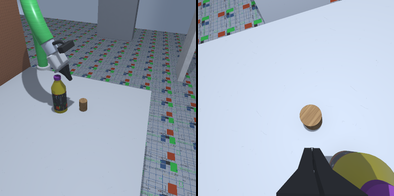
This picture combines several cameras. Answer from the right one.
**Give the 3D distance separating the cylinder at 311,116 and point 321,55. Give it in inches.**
7 in.

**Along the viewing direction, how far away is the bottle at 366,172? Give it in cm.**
11 cm.

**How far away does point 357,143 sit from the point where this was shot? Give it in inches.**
10 in.

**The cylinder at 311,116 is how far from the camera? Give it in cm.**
24 cm.

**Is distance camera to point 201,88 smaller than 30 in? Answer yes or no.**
Yes.

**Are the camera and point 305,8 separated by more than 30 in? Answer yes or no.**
Yes.

